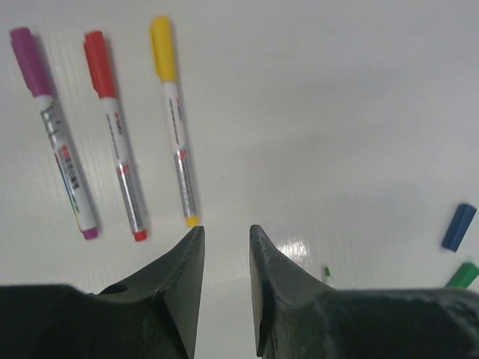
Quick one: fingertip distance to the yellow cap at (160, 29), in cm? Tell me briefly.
13.9 centimetres away.
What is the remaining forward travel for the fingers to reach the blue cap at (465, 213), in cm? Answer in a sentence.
I'd say 6.0 centimetres.
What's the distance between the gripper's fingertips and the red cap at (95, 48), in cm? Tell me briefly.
14.5 centimetres.
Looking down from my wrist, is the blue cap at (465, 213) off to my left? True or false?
false
